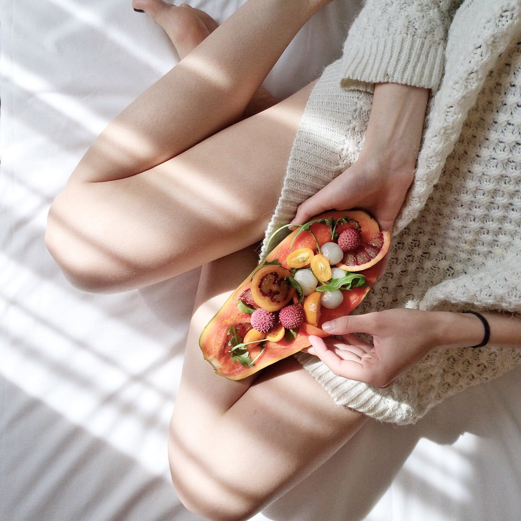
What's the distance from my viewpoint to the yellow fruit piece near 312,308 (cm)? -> Approximately 97.4cm.
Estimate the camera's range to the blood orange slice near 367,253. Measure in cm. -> The depth is 98.4cm.
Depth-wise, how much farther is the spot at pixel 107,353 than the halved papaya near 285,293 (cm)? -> That's about 15.9cm.
